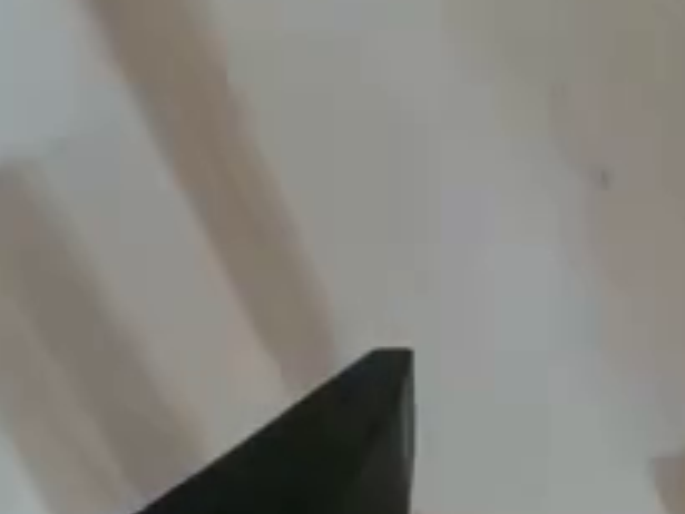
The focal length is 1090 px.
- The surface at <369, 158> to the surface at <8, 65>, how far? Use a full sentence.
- The distance separating the surface at <369, 158> and the surface at <8, 65> is roughly 0.048 metres.
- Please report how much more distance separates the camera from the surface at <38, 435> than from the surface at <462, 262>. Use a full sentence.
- The surface at <38, 435> sits deeper in the scene than the surface at <462, 262>, by 0.022 metres.
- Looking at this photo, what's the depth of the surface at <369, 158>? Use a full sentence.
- In this image, the depth of the surface at <369, 158> is roughly 0.141 metres.
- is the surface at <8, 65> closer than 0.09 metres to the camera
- No
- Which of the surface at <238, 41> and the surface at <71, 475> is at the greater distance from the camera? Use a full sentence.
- Between the surface at <238, 41> and the surface at <71, 475>, the one lying at greater depth is the surface at <71, 475>.
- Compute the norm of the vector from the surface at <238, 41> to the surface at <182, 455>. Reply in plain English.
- Straight-line distance, the surface at <238, 41> to the surface at <182, 455>: 0.061 metres.
